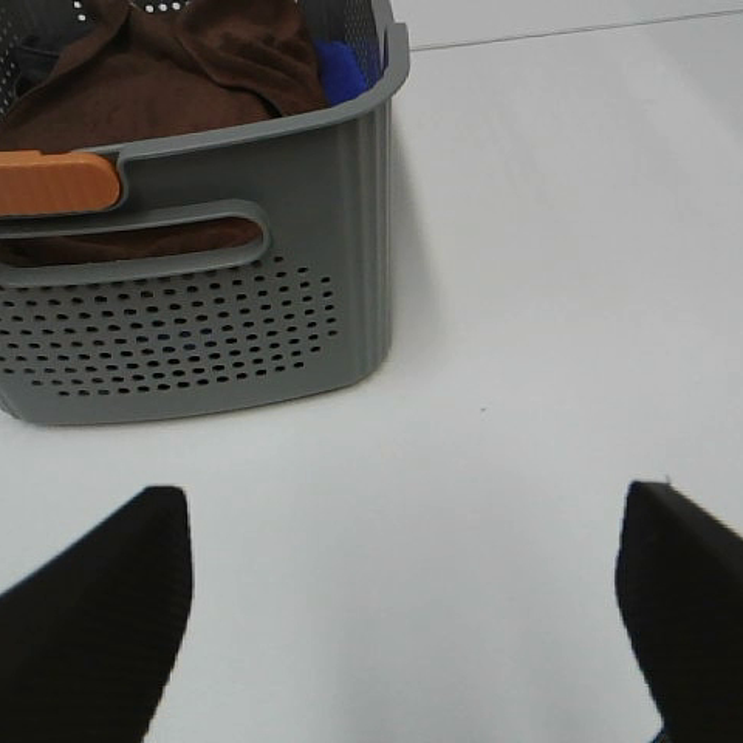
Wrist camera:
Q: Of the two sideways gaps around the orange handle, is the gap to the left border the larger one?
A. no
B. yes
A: A. no
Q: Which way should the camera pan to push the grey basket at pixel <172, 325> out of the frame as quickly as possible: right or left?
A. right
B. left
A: A. right
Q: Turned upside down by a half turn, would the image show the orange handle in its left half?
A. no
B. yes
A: A. no
